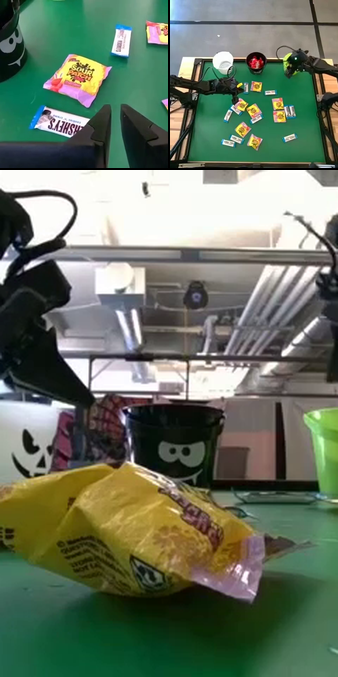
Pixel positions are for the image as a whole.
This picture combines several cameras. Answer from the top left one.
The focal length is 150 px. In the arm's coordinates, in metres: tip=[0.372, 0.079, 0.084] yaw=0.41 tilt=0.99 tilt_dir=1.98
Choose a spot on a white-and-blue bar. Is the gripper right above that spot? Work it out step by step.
White-and-blue bar: at (60, 123)
Where the gripper would land: (111, 146)
Offset right in the picture ≈ -0.064 m
Offset up in the picture ≈ 0.023 m
Picture right, in the arm's axes = (cos(yaw), sin(yaw)) = (cos(0.41), sin(0.41)) = (0.917, 0.399)
Picture up, in the arm's axes = (-sin(yaw), cos(yaw)) = (-0.399, 0.917)
Move = offset right × picture right + offset up × picture up = -0.064 × (0.917, 0.399) + 0.023 × (-0.399, 0.917) = (-0.068, -0.004) m
Goal = tip + move = (0.372, 0.079) + (-0.068, -0.004) = (0.304, 0.075) m
Distance to move = √((-0.068)² + (-0.004)²) = 0.068 m
Lined up (within 0.02 m)? 0.068 ≥ 0.02, so no
